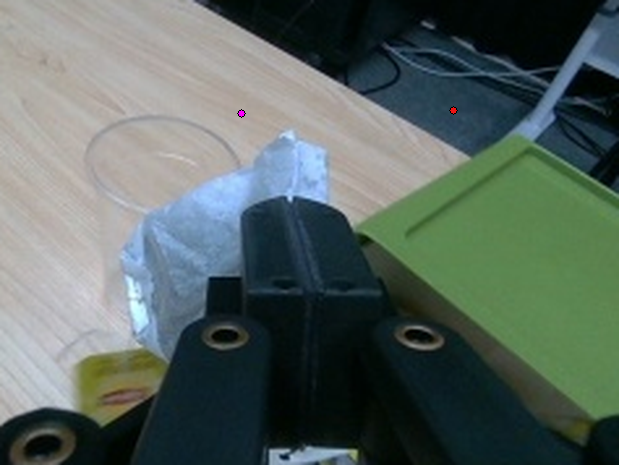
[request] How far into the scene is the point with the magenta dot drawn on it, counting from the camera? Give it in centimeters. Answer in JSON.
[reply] {"value_cm": 46.3}
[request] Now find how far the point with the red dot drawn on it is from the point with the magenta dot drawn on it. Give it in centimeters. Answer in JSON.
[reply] {"value_cm": 153.5}
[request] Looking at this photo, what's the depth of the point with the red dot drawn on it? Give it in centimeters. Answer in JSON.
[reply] {"value_cm": 188.2}
